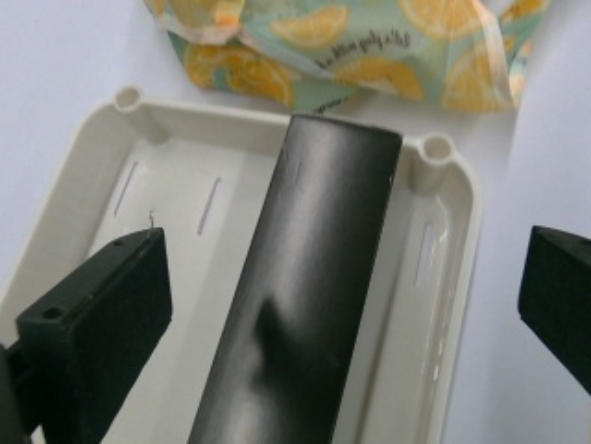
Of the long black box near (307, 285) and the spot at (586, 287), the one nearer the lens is the spot at (586, 287).
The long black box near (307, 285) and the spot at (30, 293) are 151 millimetres apart.
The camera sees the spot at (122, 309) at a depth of 76 millimetres.
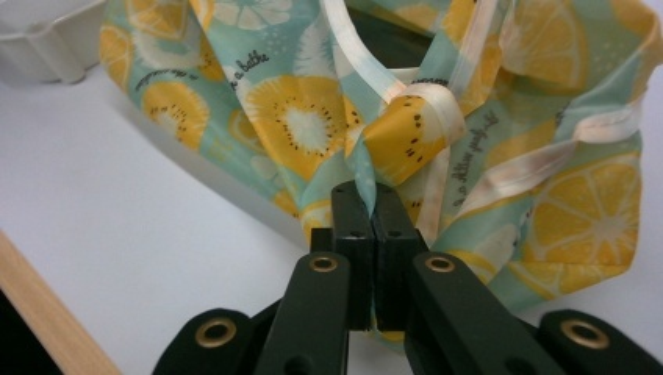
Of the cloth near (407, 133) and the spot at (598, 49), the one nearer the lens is the cloth near (407, 133).
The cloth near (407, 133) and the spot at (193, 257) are 113 millimetres apart.
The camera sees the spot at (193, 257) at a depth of 153 millimetres.
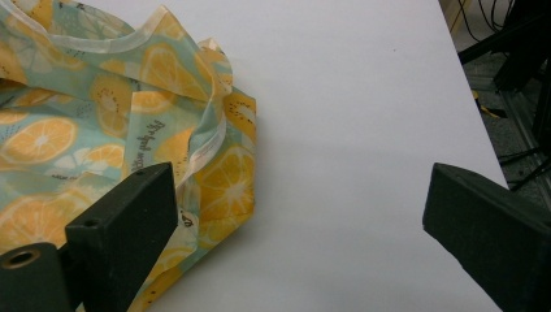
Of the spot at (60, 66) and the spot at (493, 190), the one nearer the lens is the spot at (493, 190).
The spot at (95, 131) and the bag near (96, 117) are 12 millimetres apart.
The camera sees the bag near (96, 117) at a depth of 220 millimetres.
